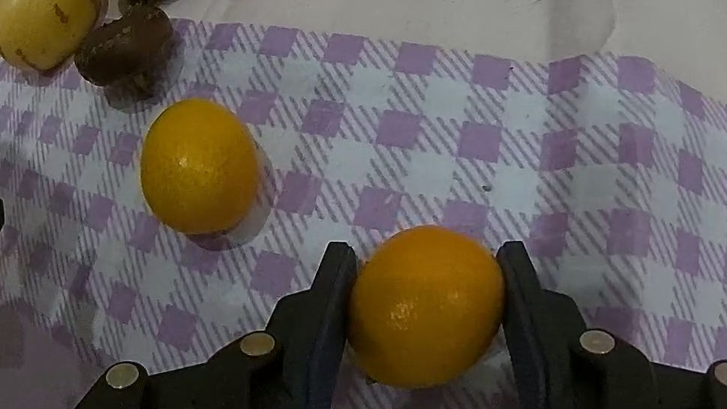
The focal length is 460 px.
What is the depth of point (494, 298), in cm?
9.6
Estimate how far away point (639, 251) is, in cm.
10.7
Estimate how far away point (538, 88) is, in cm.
14.6
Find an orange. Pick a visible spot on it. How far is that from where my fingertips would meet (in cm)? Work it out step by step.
Where the fingertips would meet: at (425, 264), depth ≈ 12.9 cm
Orange: at (427, 308), depth ≈ 9.0 cm
Ahead = object depth - fingertip depth = 9.0 - 12.9 = -3.9 cm
Right of the fingertips ≈ 0.0 cm
Down from the fingertips ≈ -0.1 cm
Straight-line distance = √(ahead² + right² + down²) = √((-3.9)² + 0.0² + (-0.1)²) = 3.9 cm
